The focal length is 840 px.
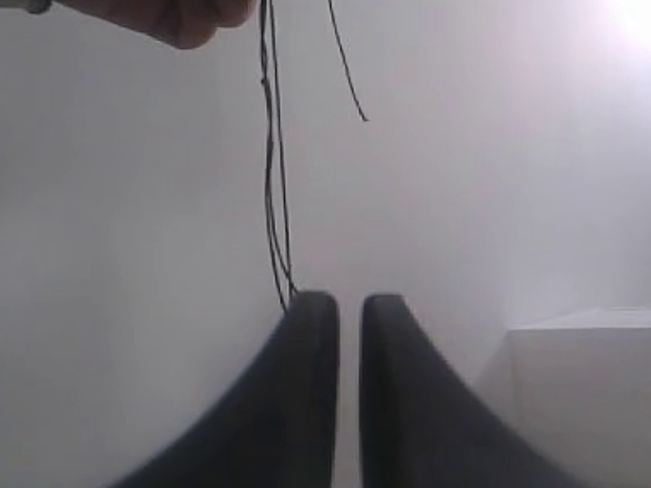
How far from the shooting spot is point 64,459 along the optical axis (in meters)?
0.748

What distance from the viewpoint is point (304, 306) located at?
0.119m

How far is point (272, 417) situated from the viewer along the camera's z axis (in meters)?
0.083

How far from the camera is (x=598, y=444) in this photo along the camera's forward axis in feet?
4.122

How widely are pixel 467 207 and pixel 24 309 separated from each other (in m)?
0.700

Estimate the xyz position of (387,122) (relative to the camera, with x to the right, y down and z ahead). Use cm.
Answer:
(8.1, -16.2, 110.1)

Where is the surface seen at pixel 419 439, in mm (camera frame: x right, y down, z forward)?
(9, 18, 79)

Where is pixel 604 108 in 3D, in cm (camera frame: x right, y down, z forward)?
(54.9, -26.6, 162.1)

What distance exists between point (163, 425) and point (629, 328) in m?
0.715

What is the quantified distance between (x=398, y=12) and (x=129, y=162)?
0.507 meters

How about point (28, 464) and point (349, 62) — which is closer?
point (28, 464)

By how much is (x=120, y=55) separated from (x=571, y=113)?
97.0 cm

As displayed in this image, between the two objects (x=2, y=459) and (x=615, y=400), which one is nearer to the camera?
(x=2, y=459)

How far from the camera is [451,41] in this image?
123.1cm

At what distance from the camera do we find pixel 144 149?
0.806 meters

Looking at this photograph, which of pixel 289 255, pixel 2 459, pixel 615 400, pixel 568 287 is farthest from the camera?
pixel 568 287

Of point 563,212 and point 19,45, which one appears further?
point 563,212

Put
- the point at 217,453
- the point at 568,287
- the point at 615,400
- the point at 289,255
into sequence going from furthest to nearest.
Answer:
the point at 568,287, the point at 615,400, the point at 289,255, the point at 217,453

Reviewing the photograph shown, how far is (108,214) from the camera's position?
0.777 m

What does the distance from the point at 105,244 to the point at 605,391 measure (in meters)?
0.795

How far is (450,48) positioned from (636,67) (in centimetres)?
72.5

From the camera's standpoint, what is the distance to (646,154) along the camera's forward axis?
1.760m

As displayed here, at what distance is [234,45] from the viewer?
2.945 ft
